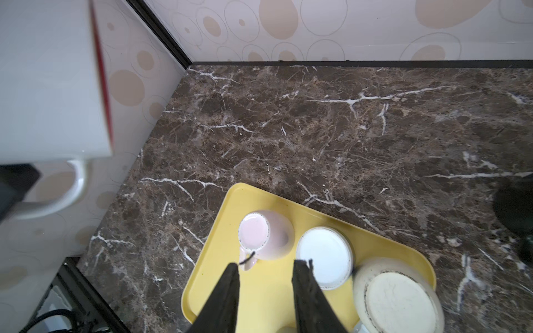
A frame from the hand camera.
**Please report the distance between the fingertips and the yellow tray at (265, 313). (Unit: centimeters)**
Approx. 30 cm.

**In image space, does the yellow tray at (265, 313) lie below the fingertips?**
Yes.

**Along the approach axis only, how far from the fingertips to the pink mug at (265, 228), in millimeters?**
Approx. 145 mm.

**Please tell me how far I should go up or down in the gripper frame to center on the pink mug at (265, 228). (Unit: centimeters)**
11 cm down.

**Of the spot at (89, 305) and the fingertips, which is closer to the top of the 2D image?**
The fingertips.

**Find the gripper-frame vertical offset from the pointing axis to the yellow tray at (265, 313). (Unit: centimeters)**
28 cm down.

